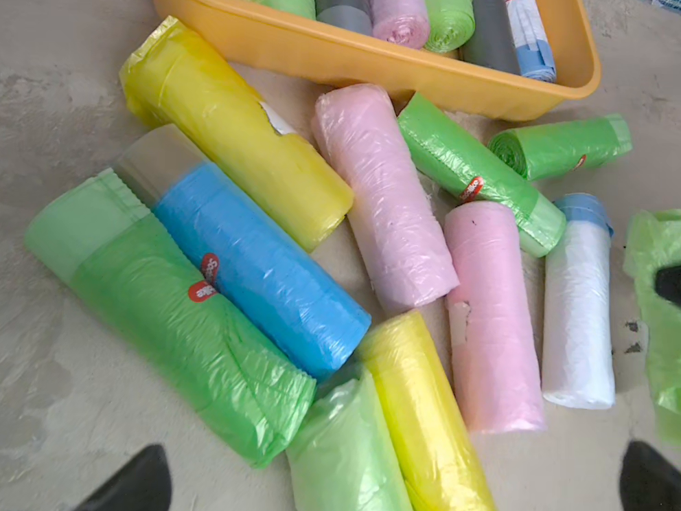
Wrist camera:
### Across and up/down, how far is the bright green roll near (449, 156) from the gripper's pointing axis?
right 3.6 cm and down 3.1 cm

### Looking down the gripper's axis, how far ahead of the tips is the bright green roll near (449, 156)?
about 23.5 cm

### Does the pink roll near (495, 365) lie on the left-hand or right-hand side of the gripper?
right

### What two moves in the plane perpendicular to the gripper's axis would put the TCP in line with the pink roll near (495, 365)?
right 5.6 cm and down 11.2 cm

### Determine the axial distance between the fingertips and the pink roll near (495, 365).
about 13.5 cm

